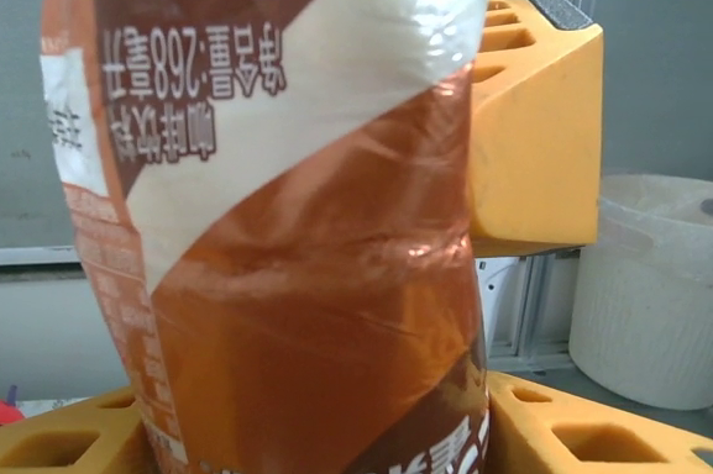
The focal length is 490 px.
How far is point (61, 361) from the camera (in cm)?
87.8
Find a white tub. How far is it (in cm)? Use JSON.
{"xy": [653, 293], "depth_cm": 66.2}
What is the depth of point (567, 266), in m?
0.839
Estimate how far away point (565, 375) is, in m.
0.797
